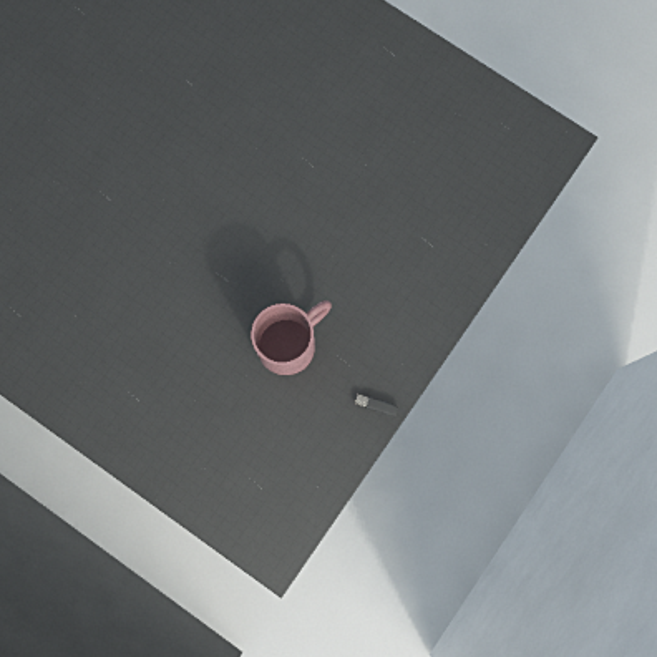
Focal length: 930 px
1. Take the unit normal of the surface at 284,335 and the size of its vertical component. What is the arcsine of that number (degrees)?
90 degrees.
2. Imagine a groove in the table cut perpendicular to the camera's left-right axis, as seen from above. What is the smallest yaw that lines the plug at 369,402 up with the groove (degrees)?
71 degrees.
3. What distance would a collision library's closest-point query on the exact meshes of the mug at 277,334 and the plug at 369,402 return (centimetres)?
7.4 centimeters.
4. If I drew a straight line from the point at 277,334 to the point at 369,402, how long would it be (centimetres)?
14.6 centimeters.
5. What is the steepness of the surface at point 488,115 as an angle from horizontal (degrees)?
0 degrees.
